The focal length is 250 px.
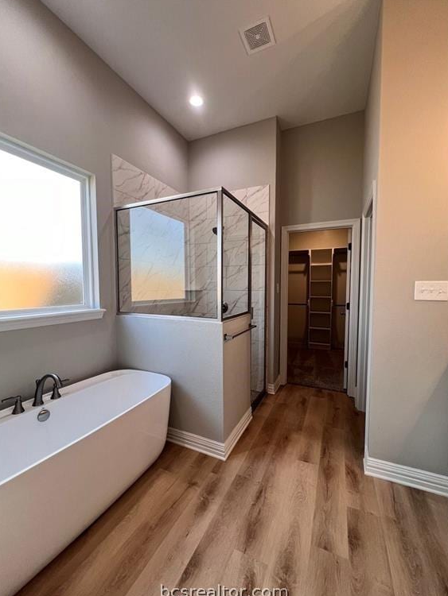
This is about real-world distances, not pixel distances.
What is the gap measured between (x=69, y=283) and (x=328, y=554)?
2336 millimetres

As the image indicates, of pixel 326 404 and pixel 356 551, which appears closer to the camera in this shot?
pixel 356 551

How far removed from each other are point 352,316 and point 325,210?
1274 mm

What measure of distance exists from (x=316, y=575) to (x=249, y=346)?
1538 millimetres

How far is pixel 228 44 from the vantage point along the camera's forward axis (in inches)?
77.3

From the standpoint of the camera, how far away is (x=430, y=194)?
1.50 metres

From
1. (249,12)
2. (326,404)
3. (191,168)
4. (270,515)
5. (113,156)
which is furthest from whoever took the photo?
(191,168)

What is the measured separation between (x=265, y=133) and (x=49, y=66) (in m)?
2.04

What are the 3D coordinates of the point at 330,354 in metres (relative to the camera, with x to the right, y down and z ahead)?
(1.95, 1.03, 4.54)

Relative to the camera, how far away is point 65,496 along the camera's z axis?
1151 millimetres

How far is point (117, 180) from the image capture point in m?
2.28

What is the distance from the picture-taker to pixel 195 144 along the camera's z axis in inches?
129

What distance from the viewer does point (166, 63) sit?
2133 mm

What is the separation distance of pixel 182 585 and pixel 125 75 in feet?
11.6

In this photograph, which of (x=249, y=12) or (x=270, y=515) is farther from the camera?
(x=249, y=12)

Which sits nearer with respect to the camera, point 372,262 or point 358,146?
point 372,262

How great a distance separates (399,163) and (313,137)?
1.73 meters

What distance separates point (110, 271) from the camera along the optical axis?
2222mm

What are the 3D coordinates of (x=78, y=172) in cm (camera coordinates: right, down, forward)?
(-116, -100, 198)

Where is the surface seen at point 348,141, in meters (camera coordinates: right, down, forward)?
(1.39, -1.74, 2.78)

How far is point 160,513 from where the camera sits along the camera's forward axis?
1406mm

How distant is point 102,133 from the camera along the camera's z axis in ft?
6.96

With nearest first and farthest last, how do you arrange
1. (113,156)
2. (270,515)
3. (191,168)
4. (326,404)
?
(270,515)
(113,156)
(326,404)
(191,168)
